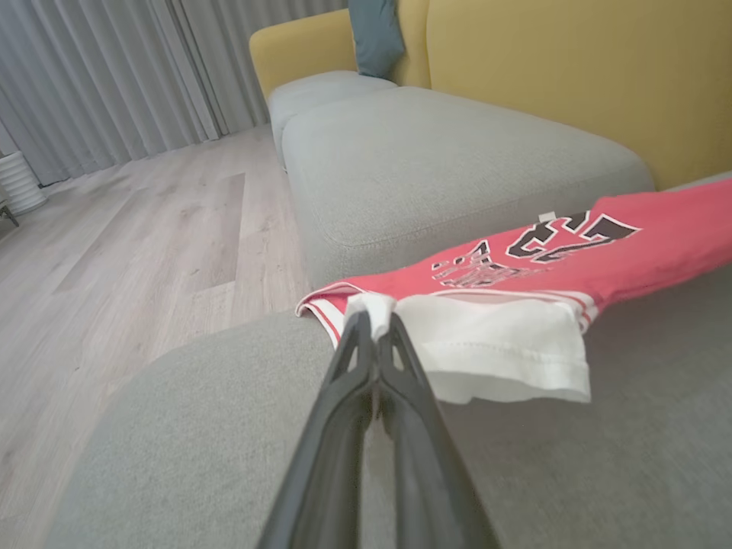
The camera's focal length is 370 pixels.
| depth of the point at (239, 492) (mm) | 217 |
| yellow backrest position in the image | (647, 69) |
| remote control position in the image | No remote control in this image |
